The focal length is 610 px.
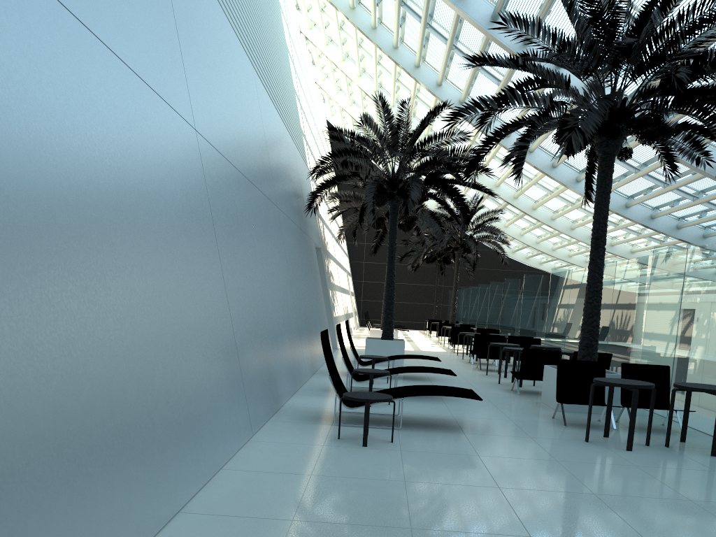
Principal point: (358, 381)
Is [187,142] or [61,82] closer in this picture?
[61,82]

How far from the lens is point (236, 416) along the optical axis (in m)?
6.17

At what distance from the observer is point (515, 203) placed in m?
26.9

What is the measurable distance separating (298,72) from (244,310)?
1788cm

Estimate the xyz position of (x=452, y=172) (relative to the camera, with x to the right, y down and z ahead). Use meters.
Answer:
(2.16, -4.78, 13.92)

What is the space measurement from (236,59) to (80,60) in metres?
6.39

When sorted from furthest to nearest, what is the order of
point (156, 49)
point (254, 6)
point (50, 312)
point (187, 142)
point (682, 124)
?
point (254, 6) > point (682, 124) > point (187, 142) > point (156, 49) > point (50, 312)

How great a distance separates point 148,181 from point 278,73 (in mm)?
12101

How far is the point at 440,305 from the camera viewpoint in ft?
132

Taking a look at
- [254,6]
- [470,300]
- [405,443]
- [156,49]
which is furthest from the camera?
[470,300]

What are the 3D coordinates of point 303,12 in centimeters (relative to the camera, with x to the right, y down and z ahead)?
(-221, -1507, 2485)

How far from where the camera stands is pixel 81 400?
10.4 ft

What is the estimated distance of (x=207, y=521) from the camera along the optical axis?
412 centimetres

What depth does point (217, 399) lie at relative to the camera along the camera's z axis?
5613 mm

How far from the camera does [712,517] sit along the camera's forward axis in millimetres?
4837

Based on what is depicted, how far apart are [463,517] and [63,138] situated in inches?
140

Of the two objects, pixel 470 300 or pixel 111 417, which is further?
pixel 470 300

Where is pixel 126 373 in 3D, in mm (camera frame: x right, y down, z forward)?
(-1432, -51, 3776)

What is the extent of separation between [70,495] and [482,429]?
18.9 feet

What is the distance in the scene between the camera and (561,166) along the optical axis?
68.3 ft

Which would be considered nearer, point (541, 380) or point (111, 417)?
point (111, 417)

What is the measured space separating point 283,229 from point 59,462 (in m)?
9.36

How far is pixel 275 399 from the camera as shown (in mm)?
8265
